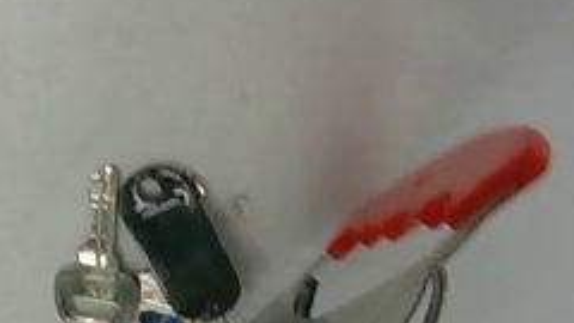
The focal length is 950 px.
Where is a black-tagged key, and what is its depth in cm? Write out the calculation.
Location: (163, 209)
Opposite edges: (147, 257), (215, 228)
Apparent span = sqrt((215 - 147)^2 + (257 - 228)^2) = 74 px
Real span: about 2.1 cm
Depth = focal length * real span / apparent span = 950 * 2.1 / 74 = 27.0 cm
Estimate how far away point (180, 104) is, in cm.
24.9
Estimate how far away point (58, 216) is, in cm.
26.5
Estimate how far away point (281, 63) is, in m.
0.245
